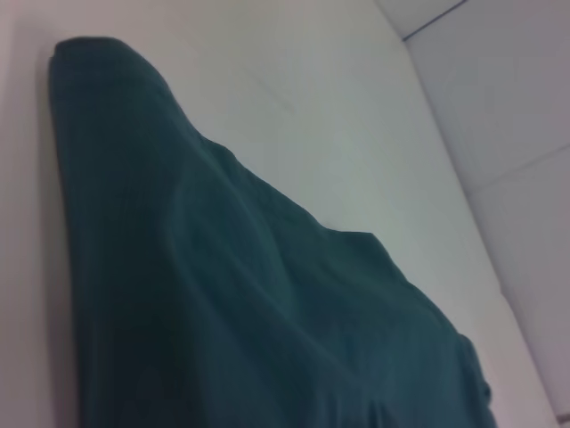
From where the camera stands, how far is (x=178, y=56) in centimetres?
30.6

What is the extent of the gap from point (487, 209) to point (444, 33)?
38.1cm

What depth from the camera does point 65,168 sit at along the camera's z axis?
18.9cm

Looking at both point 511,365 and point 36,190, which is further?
point 511,365

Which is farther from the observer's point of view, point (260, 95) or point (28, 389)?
point (260, 95)

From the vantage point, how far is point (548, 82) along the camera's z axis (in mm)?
915

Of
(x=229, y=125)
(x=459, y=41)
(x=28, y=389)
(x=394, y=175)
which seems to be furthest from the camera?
(x=459, y=41)

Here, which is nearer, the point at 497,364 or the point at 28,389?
the point at 28,389

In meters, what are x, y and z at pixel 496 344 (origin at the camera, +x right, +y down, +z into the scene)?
(0.257, 0.150, 0.646)

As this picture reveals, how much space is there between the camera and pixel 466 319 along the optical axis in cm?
57.9

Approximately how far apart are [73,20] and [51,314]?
0.14 meters

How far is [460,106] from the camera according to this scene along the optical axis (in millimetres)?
1007

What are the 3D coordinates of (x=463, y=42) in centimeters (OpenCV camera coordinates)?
(35.0, -33.3, 104.0)

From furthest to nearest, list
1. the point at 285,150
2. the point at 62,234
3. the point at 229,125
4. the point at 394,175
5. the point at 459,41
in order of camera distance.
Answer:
the point at 459,41 > the point at 394,175 > the point at 285,150 > the point at 229,125 > the point at 62,234

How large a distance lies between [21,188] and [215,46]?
0.669 ft

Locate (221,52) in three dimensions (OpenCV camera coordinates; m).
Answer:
(-0.038, -0.109, 0.358)

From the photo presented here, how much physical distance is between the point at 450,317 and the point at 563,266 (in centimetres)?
38.0

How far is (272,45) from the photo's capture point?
448 mm

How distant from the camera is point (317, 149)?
1.410ft

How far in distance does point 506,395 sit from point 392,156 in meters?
0.29

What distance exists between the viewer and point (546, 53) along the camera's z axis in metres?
0.93

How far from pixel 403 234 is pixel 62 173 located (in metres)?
0.39

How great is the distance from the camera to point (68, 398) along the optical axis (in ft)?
0.53
